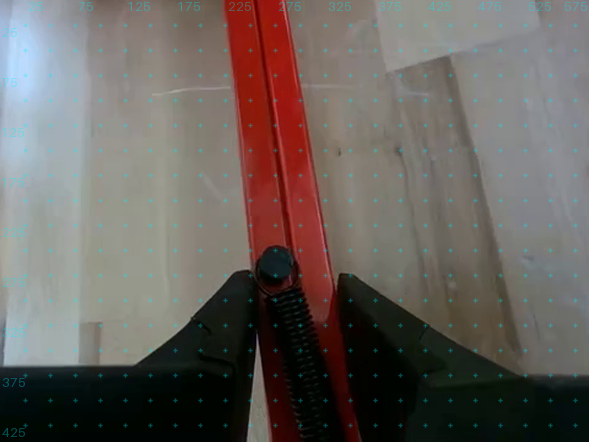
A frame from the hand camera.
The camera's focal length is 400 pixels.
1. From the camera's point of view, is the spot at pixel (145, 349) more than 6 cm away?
Yes.
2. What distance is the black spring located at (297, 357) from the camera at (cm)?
8.8
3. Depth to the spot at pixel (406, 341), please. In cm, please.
6.9
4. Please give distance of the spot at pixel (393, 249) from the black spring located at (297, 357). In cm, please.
5.0
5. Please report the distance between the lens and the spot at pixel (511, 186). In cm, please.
11.5
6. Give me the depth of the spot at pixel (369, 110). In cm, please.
13.2
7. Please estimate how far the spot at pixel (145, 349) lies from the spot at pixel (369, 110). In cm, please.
11.7
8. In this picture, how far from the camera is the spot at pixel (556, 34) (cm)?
12.0
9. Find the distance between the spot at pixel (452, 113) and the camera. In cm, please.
12.4
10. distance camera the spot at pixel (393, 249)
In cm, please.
12.3
